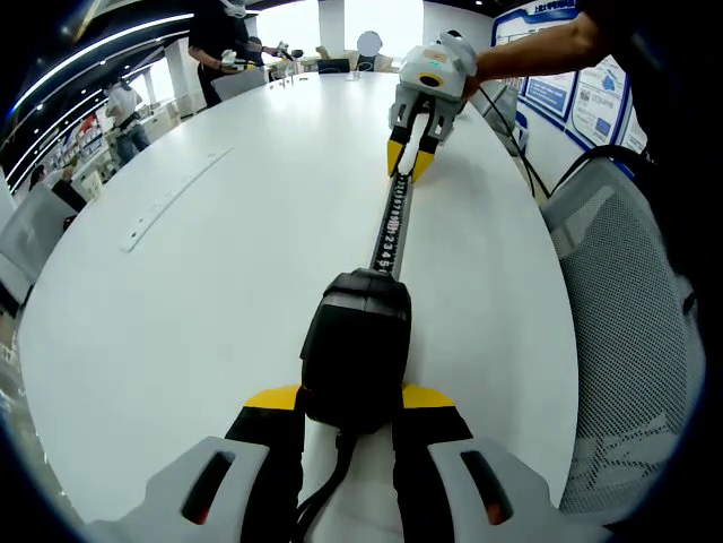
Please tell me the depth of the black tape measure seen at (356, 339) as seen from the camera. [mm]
88 millimeters

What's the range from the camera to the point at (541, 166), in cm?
176.1 centimeters

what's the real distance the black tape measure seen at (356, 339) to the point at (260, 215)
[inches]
9.0 inches

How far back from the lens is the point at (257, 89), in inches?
37.3 inches

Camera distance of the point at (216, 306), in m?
0.191 meters

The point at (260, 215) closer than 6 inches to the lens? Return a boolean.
False

